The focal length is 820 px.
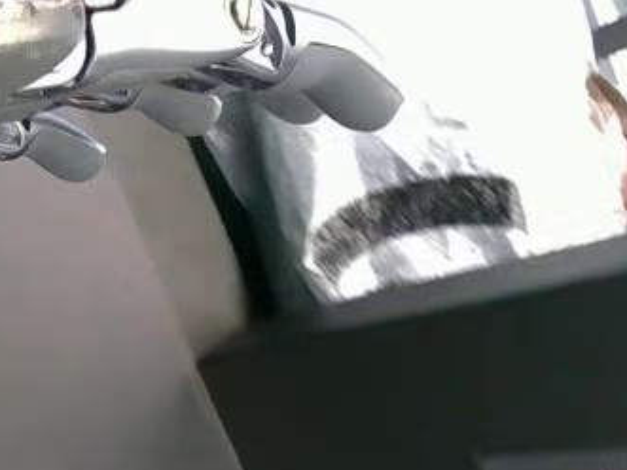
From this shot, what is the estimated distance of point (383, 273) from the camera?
1.134ft

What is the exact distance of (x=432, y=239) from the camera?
14.13 inches

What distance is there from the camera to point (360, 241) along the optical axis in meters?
0.35

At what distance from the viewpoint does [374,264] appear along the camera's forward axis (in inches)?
13.63

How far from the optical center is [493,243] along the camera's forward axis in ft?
1.21

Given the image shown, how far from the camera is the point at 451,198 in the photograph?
366mm
